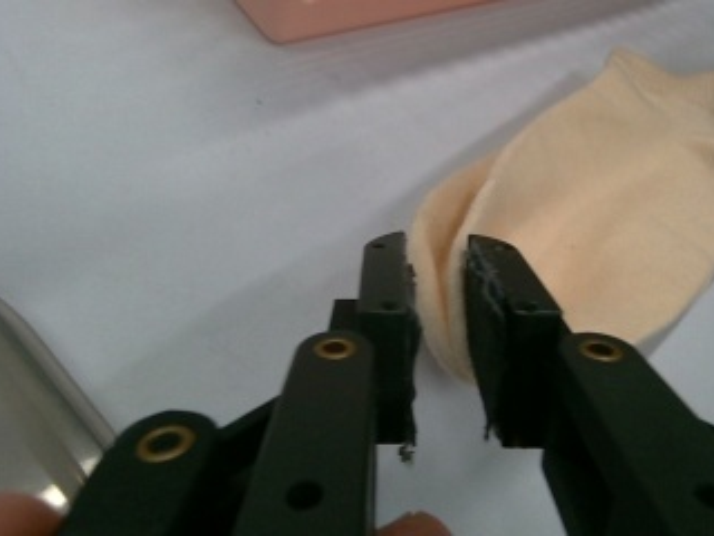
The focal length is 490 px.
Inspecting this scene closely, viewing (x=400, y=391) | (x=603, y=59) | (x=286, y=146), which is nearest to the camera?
(x=400, y=391)

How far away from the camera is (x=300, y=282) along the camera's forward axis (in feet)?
0.44

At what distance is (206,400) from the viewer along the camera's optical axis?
0.11 metres

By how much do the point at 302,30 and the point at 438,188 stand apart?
0.273 ft

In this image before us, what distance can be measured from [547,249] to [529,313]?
89 millimetres

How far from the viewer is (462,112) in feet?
0.61

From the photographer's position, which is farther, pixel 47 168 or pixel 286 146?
pixel 286 146

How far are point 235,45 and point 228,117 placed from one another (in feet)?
0.12

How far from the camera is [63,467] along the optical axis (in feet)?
0.32

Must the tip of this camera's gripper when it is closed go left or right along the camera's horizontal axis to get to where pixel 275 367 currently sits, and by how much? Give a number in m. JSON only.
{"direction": "left", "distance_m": 0.037}

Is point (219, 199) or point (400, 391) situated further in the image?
point (219, 199)

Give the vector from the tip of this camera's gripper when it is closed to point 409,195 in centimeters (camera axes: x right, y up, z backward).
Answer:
(0.0, 3.1, -4.6)

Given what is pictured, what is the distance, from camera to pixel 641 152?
0.19m

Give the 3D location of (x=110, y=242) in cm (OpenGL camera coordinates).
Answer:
(-6.4, 0.7, -13.0)

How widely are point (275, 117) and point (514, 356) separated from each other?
0.12 metres

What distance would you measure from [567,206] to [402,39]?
10.0cm

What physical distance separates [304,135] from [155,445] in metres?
0.12

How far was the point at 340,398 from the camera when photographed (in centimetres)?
6.3

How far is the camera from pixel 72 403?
107 mm

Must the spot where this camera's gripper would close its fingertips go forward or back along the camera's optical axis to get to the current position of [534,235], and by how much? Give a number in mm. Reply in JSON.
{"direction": "forward", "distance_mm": 45}

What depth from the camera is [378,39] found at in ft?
0.66

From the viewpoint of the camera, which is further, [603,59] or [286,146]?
[603,59]

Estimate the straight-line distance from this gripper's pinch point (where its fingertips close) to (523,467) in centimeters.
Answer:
5.0

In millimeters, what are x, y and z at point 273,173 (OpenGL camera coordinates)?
(-26, 29, -152)

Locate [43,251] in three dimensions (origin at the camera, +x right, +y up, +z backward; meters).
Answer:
(-0.078, 0.004, -0.126)

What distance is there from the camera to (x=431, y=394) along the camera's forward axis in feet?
0.37

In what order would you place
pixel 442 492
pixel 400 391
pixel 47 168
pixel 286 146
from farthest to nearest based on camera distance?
pixel 286 146
pixel 47 168
pixel 442 492
pixel 400 391
